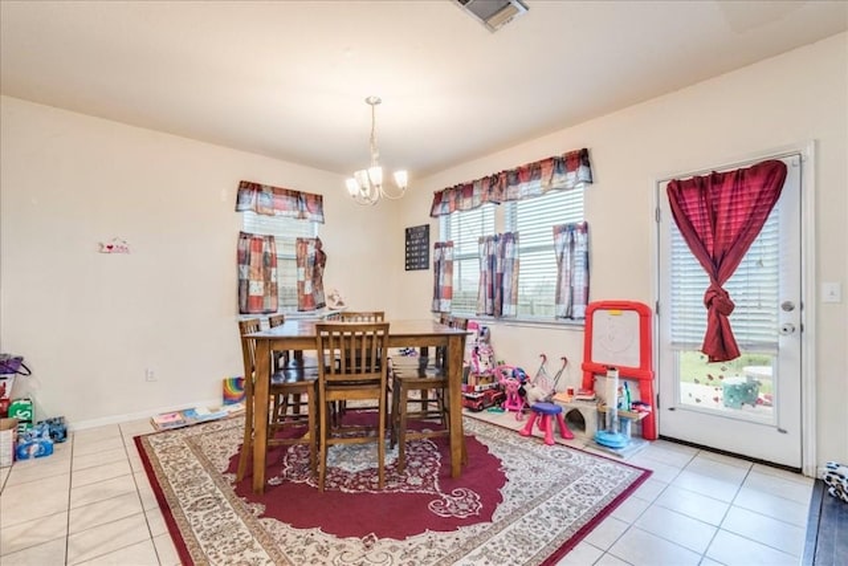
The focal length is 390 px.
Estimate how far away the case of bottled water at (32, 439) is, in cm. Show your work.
Endpoints: (16, 443), (54, 443)
True size ≈ 26.2 cm
Size in the image = 54 − 16 = 38 px
Depth = focal length × true size ÷ size in the image = 390 × 26.2 ÷ 38 = 268.9 cm
